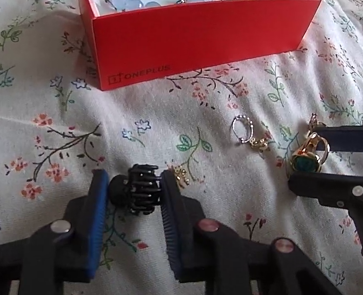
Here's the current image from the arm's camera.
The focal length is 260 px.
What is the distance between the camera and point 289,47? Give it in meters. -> 0.20 m
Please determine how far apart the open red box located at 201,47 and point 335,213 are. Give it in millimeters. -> 143 mm
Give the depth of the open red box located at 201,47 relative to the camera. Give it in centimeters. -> 16 cm
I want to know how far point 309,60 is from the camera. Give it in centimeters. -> 20 cm
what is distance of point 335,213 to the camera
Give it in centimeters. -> 15 cm
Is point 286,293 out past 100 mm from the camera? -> No
